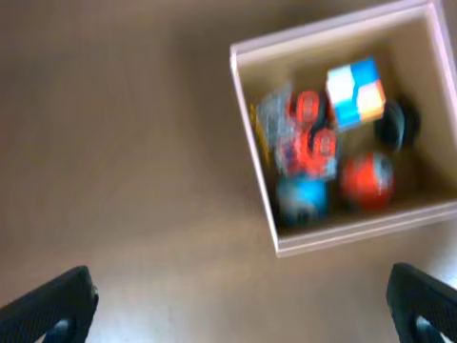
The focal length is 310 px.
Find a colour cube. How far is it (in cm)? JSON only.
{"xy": [354, 90], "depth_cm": 32.7}
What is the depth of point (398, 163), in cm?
37.2
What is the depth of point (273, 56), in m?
0.295
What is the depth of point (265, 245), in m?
0.391
